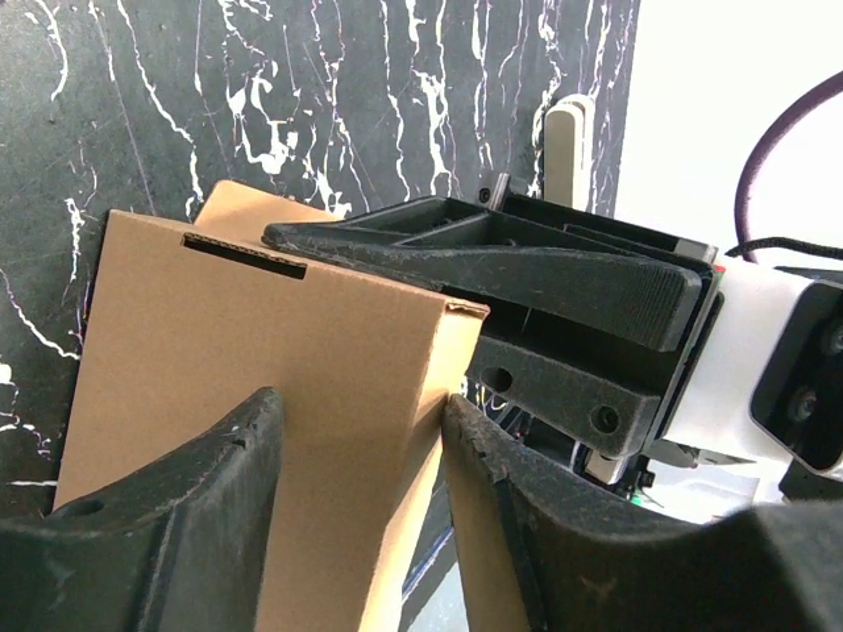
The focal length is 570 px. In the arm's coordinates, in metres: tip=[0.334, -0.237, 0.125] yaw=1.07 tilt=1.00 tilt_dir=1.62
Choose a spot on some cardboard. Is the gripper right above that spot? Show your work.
Cardboard: at (212, 328)
Going straight down, the gripper lands at: (124, 295)
Error right in the picture: about -0.013 m, after correcting for the viewing angle (in raw pixels, the point is right of the landing spot)
Error up in the picture: about 0.012 m, after correcting for the viewing angle (in raw pixels, the point is below the landing spot)
Picture right, in the arm's axes = (cos(yaw), sin(yaw)) = (cos(1.07), sin(1.07)) = (0.480, 0.877)
Picture up, in the arm's axes = (-sin(yaw), cos(yaw)) = (-0.877, 0.480)
Move = error right * picture right + error up * picture up = -0.013 * (0.480, 0.877) + 0.012 * (-0.877, 0.480) = (-0.017, -0.006) m
New position = tip + move = (0.334, -0.237) + (-0.017, -0.006) = (0.317, -0.243) m
Distance to move = sqrt((-0.017)^2 + (-0.006)^2) = 0.018 m
Lined up (within 0.02 m)? 0.018 < 0.02, so yes
